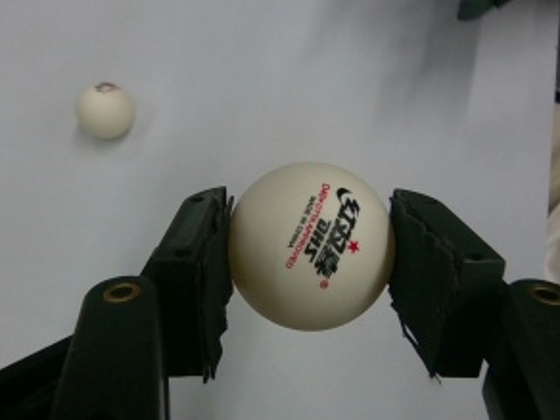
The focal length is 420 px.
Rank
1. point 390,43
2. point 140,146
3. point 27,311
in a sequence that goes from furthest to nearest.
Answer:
point 390,43 → point 140,146 → point 27,311

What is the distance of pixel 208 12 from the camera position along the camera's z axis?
355 millimetres

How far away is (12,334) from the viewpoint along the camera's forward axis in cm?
27.1

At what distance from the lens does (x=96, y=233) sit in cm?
29.3

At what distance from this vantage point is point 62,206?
0.300 metres

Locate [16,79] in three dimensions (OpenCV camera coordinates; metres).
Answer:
(-0.218, -0.108, 0.336)

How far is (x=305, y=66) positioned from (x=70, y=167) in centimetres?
20.0

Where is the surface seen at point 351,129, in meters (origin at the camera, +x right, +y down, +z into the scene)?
(0.054, -0.061, 0.316)

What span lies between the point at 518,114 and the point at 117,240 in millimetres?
311

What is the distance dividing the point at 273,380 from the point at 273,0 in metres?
0.303

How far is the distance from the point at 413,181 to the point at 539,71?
142 mm

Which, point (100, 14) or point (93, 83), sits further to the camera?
point (100, 14)

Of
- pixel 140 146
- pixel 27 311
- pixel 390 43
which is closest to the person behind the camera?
pixel 27 311

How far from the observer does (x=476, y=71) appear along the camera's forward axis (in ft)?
1.083

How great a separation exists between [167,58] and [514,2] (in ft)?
0.960

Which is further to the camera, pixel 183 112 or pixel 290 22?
pixel 290 22

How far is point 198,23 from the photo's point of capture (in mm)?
351

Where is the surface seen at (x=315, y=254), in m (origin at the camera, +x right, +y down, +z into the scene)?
(0.007, 0.008, 0.079)

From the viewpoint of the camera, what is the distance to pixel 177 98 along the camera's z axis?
12.91 inches

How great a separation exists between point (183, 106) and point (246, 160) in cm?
6.9

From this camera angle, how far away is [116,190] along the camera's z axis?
0.994 ft

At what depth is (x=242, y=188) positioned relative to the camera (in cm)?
30.3
